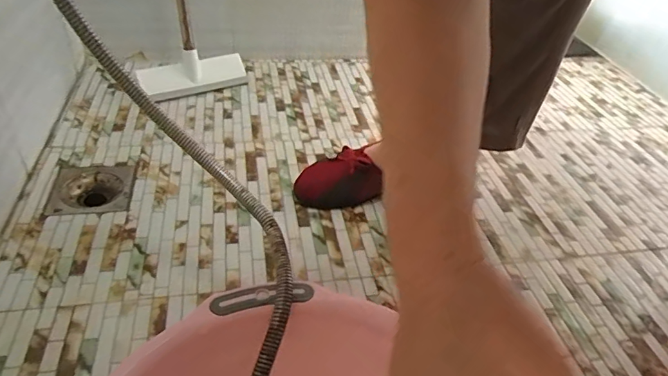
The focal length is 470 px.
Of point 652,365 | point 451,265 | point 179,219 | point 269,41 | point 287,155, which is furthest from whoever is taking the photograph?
point 269,41

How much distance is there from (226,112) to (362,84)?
0.283 m

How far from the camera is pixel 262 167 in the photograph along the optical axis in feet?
2.365

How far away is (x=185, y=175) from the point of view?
69.4cm

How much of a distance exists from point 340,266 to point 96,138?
0.462m

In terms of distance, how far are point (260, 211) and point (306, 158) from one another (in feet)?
1.055

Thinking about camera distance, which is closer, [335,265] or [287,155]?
[335,265]

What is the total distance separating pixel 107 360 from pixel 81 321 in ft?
0.205

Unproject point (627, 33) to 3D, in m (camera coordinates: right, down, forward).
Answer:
(0.611, -0.321, 0.977)

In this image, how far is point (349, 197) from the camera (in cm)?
67.4

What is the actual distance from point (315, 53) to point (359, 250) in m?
0.589

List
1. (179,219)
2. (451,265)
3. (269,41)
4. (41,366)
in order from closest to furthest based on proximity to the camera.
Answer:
(451,265), (41,366), (179,219), (269,41)

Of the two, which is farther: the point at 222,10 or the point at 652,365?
the point at 222,10

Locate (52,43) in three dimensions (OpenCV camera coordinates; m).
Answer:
(-0.478, -0.246, 0.798)

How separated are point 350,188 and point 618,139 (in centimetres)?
54.3

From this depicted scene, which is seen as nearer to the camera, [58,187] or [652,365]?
[652,365]

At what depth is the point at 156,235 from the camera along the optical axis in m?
0.597

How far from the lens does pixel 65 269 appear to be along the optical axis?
1.797 feet

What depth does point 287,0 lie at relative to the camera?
99.8 cm

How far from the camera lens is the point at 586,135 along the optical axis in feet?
2.845

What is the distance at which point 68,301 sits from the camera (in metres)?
0.515

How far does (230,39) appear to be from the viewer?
958 mm

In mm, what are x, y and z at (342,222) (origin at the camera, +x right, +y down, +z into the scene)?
(11, 47, 641)
